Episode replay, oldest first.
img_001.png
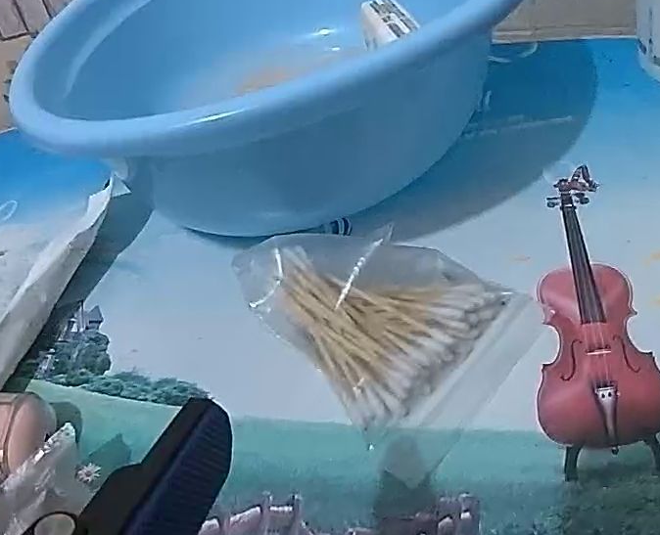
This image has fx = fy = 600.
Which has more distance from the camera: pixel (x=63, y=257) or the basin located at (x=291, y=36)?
the basin located at (x=291, y=36)
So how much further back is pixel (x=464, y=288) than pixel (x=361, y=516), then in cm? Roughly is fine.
3 cm
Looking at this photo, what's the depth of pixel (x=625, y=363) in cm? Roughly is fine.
19 cm
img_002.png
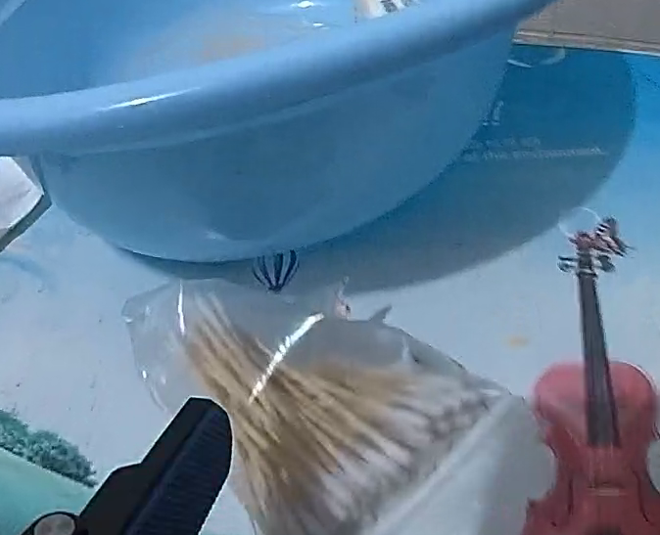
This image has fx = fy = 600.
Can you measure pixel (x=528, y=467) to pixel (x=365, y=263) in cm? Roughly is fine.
9 cm
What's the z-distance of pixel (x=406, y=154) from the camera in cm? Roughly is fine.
17 cm
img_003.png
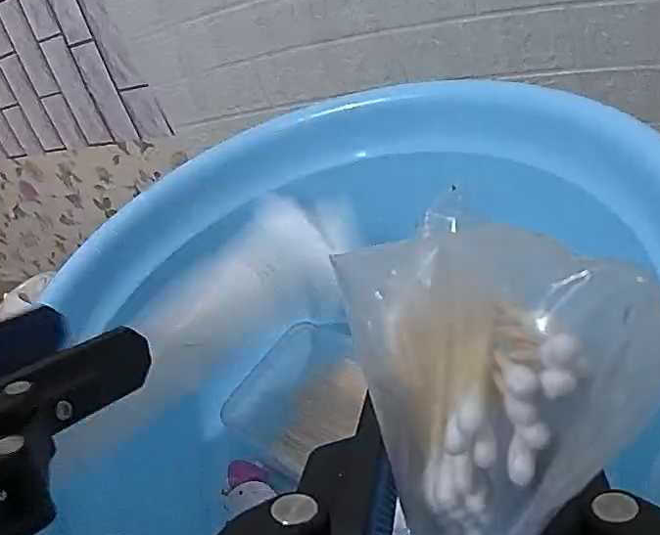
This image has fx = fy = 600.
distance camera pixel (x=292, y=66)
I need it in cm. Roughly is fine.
73 cm
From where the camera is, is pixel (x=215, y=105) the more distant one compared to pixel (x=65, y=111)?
no
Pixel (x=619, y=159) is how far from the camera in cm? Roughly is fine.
18 cm
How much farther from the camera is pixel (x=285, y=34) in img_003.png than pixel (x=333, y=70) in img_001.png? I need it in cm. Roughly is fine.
53 cm
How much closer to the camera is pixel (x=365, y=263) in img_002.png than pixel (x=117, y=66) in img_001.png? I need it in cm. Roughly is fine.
12 cm
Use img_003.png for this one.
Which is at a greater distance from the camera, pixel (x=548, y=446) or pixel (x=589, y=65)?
pixel (x=589, y=65)
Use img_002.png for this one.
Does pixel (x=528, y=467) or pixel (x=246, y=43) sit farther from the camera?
pixel (x=246, y=43)
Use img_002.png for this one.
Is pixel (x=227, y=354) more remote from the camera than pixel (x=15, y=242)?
no
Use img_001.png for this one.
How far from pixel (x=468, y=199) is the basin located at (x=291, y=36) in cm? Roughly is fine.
18 cm
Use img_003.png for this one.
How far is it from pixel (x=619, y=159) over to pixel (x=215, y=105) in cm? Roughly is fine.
72 cm
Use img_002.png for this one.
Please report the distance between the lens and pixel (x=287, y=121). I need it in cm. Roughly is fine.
14 cm
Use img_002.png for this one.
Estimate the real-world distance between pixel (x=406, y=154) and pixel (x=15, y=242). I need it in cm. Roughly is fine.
18 cm
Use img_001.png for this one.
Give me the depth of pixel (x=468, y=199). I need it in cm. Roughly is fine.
26 cm
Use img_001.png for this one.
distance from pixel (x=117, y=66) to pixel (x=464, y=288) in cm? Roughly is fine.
24 cm
